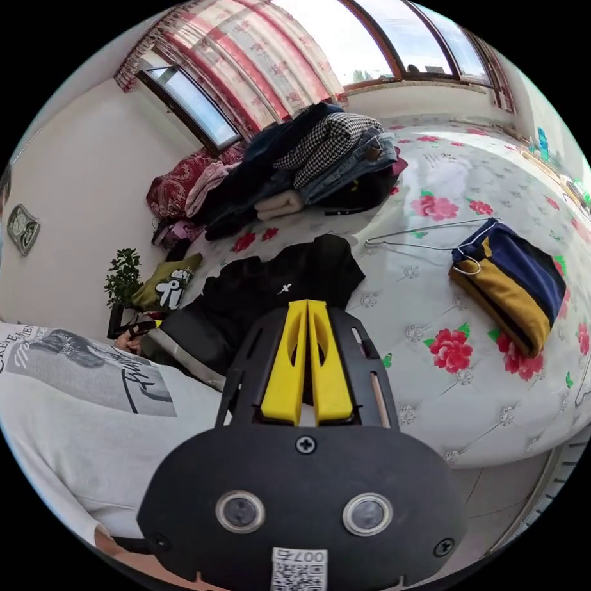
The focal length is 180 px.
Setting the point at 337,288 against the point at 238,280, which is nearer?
the point at 337,288

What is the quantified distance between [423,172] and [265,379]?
2.719 ft

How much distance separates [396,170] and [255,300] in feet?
1.884

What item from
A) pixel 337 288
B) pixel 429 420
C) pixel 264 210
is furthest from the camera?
pixel 264 210

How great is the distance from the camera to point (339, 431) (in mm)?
45

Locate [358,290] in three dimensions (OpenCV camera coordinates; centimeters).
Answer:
(13.5, -1.2, 37.0)

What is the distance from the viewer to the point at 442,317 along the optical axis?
0.256 meters

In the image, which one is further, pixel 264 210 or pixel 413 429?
pixel 264 210

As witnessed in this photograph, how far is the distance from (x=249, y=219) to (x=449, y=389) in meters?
0.988

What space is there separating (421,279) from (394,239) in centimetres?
13.7

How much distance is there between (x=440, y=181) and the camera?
0.427 metres

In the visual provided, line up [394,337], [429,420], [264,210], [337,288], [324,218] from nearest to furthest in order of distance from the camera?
[429,420] → [394,337] → [337,288] → [324,218] → [264,210]

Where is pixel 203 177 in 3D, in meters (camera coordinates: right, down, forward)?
(-0.432, -0.560, 0.682)

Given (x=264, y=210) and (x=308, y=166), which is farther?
(x=264, y=210)

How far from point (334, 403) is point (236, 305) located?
20.20 inches

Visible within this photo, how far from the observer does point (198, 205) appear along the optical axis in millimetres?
759

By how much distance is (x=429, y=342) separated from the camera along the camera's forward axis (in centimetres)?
24.9

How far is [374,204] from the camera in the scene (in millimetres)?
483

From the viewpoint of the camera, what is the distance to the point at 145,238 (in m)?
1.258

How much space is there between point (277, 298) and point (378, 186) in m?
0.429

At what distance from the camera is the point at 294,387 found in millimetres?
65

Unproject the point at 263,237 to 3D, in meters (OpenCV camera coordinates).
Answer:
(-0.130, -0.235, 0.708)

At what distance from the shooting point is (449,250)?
30.7cm
